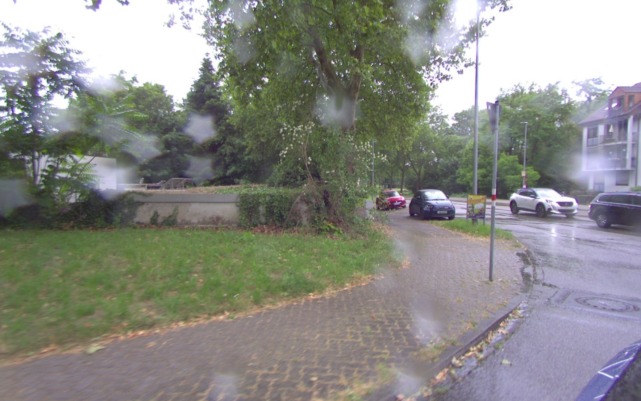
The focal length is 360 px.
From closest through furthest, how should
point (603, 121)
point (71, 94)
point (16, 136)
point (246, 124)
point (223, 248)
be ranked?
1. point (223, 248)
2. point (16, 136)
3. point (71, 94)
4. point (246, 124)
5. point (603, 121)

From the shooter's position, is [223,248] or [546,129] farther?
[546,129]

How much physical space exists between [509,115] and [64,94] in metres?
53.4

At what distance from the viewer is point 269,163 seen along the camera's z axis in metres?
34.9

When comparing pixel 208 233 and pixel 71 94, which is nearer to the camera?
pixel 208 233

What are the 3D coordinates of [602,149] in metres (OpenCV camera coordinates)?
(32.48, -5.67, 41.32)

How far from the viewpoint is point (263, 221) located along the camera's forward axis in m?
9.73

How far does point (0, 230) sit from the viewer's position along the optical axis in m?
8.42

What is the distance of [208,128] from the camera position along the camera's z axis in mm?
37104

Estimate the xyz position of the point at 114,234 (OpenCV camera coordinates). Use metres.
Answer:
(-4.48, 0.71, 7.83)

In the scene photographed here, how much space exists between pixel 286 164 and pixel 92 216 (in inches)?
224

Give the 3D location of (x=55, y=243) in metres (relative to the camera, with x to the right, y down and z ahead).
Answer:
(-4.84, 0.76, 6.60)

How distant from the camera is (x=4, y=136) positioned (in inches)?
336

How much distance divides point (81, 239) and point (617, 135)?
5135 cm

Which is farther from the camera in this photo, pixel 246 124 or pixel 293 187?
pixel 246 124

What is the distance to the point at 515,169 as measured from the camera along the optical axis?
146ft

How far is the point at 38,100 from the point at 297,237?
24.1ft

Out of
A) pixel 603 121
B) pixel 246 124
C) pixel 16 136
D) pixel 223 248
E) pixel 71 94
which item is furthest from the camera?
pixel 603 121

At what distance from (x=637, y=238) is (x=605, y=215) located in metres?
3.89

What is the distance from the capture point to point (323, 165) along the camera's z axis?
1068 cm

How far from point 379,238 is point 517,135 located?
47484 mm

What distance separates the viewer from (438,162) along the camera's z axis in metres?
69.7

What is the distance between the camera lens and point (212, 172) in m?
37.1
